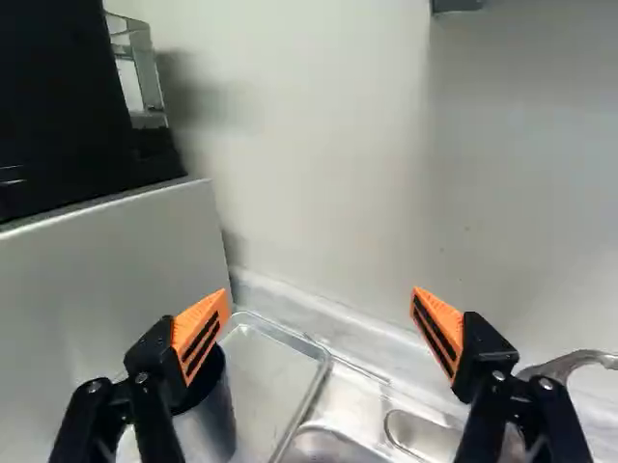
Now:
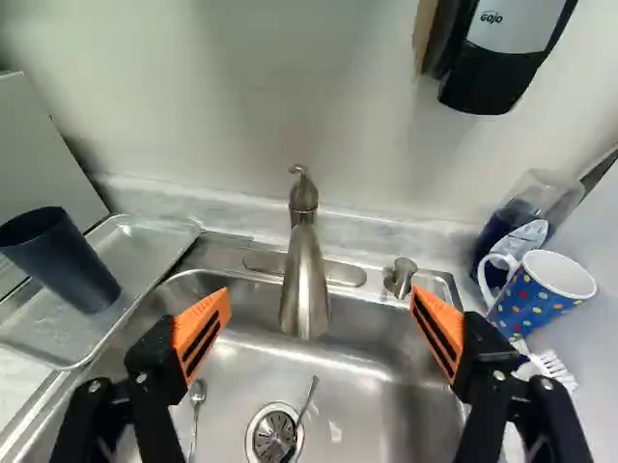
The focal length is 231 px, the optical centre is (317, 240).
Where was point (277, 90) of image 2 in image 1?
[503, 234]
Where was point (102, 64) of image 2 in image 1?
[286, 177]
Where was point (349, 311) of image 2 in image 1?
out of view
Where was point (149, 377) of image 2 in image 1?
on the gripper
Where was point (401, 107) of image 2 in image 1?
out of view
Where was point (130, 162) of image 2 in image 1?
[271, 262]
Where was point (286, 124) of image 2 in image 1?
[497, 271]
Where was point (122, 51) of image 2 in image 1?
[312, 170]
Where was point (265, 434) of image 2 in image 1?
out of view
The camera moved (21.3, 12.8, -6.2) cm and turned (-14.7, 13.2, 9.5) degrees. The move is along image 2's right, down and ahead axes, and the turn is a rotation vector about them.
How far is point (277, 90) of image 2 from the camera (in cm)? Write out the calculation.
Same point in image 1: (503, 234)
Lens distortion: small
Corrected for the turn = (503, 234) rotated by (14.7, -13.2, -9.5) degrees = (427, 154)
Parallax in x = 427 - 277 = 150 px
Pixels from centre = 427 - 317 = 110 px
Depth = (focal length * move right - pixels from centre * move ahead) / parallax = (231 * 21.3 - 110 * (-6.2)) / 150 = (4920.3 - (-682)) / 150 = 5602.3 / 150 = 37.3 cm
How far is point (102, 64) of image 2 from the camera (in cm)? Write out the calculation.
Same point in image 1: (286, 177)
Lens distortion: too large to triangulate
Depth by eye ≈ 38.6 cm
